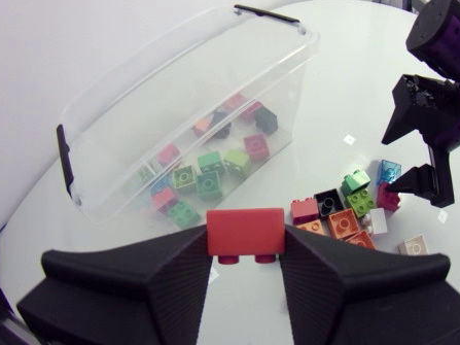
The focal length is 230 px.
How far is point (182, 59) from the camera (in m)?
0.301
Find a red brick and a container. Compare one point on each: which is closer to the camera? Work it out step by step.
Red brick: at (246, 231), depth ~ 9.6 cm
Container: at (132, 112), depth ~ 29.5 cm
Depths: 9.6 < 29.5
Answer: red brick
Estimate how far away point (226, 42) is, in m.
0.326
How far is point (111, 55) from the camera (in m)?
0.427
